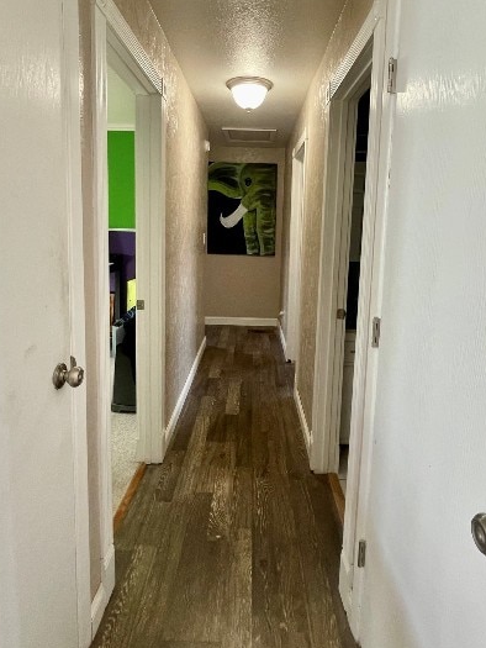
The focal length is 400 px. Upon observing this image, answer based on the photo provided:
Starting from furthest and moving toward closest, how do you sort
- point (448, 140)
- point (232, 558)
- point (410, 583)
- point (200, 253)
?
point (200, 253) → point (232, 558) → point (410, 583) → point (448, 140)

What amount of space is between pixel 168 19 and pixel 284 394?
279cm

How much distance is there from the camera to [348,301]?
7.98ft

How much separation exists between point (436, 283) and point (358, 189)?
5.52 feet

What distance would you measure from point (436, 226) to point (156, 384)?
1.87m

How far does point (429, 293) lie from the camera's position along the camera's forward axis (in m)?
0.89

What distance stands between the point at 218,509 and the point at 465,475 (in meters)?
1.60

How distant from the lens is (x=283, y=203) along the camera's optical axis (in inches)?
196

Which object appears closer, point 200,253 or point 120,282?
point 120,282

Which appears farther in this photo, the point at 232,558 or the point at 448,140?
the point at 232,558

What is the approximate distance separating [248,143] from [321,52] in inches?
104

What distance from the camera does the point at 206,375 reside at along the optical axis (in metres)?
3.87

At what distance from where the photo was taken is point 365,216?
4.42 ft

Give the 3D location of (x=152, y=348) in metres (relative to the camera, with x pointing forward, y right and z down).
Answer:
(2.33, -0.51, 0.12)

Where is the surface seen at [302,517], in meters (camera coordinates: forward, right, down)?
(2.09, 0.29, 0.91)

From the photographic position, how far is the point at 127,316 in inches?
121

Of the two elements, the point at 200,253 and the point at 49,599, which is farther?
the point at 200,253

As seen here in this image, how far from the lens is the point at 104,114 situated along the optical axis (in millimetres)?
1268

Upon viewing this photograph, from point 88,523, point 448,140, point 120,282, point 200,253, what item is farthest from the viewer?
point 200,253

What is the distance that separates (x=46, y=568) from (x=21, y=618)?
0.38 feet

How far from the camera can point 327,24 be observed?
5.92ft

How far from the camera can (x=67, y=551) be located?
4.17 ft

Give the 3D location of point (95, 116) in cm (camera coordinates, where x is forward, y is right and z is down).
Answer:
(121, -48, -67)
